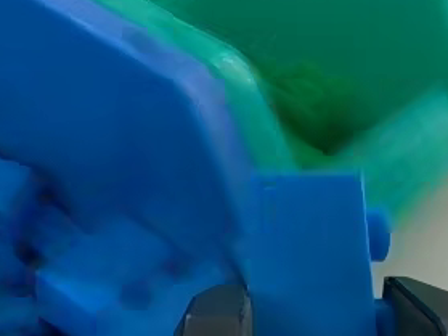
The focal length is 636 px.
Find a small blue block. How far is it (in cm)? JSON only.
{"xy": [312, 298], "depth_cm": 9.5}
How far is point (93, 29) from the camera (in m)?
0.145
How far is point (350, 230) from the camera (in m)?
0.099
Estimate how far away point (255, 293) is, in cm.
9.6
